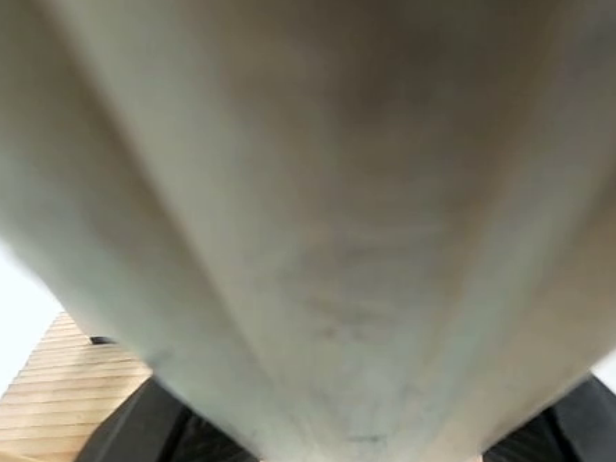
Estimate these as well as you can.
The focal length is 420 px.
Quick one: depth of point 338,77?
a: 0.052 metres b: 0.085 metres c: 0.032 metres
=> a
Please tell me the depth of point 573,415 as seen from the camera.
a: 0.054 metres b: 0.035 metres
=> a
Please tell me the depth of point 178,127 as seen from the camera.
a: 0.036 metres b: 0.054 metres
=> b
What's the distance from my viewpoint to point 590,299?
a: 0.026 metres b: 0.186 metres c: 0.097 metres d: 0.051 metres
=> d
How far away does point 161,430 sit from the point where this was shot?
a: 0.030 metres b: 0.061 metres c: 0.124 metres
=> b
